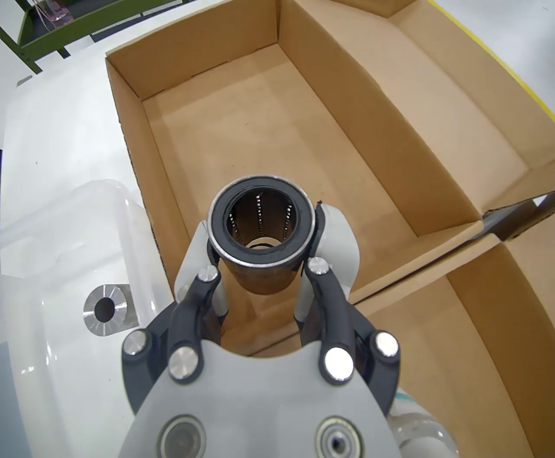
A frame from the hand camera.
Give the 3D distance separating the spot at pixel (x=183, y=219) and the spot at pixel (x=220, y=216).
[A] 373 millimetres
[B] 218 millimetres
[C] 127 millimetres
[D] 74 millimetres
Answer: C
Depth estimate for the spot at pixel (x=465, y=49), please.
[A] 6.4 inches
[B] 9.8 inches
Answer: B
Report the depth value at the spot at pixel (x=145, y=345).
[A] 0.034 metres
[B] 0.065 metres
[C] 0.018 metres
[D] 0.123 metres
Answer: B
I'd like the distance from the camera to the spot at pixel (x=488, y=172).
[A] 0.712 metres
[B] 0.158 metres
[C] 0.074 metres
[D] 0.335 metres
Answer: B
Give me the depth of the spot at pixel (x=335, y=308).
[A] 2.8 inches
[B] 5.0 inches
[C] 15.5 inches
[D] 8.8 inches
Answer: A
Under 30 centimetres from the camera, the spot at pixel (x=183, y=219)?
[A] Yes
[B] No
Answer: A
